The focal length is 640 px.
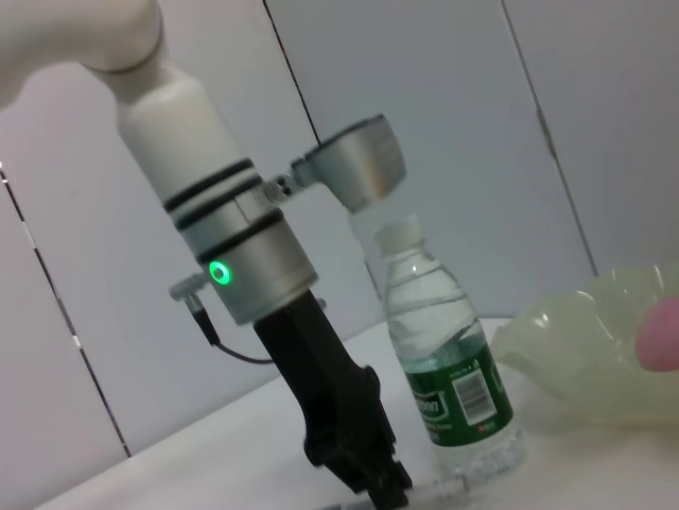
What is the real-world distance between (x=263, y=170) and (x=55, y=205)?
0.879 ft

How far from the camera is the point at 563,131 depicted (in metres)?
0.58

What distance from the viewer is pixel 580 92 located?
549mm

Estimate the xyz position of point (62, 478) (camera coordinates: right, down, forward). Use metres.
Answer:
(-0.334, 0.260, 0.761)

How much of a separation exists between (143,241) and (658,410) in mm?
628

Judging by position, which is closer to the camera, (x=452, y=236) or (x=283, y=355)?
(x=283, y=355)

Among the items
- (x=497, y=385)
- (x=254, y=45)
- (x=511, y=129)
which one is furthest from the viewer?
(x=254, y=45)

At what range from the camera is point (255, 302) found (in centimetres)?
36.4

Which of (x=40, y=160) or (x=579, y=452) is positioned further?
(x=40, y=160)

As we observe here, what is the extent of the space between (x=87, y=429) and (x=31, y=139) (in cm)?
35.3

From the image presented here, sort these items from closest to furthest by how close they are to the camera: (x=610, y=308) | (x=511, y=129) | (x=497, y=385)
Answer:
(x=497, y=385) → (x=610, y=308) → (x=511, y=129)

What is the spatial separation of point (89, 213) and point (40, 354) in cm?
17.7

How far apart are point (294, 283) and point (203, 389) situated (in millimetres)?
519

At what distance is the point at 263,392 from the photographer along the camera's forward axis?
83.0 centimetres

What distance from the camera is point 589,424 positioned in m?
0.44

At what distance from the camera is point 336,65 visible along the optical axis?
827 mm

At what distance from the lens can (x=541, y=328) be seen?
53.0cm

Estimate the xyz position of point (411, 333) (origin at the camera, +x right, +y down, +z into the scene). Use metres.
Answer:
(0.041, 0.048, 0.407)

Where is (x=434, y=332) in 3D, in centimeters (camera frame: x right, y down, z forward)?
(5.5, 4.7, 40.2)

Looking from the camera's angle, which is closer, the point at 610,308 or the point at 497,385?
the point at 497,385

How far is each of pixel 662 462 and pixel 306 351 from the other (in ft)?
0.69

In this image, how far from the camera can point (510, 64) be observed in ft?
1.96

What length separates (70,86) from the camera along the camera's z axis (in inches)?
31.26
